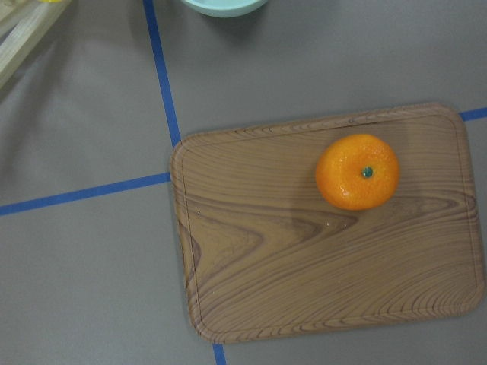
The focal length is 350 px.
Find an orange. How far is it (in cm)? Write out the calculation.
Position in the image: (358, 169)
Opposite edges: (316, 172), (399, 172)
Apparent span = 399 - 316 = 83 px
True span ≈ 7.2 cm
Distance = focal length × true span / apparent span = 350 × 7.2 / 83 = 30.4 cm
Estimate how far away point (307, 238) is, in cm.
36.0
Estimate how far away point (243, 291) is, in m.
0.36
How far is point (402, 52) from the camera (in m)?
0.37
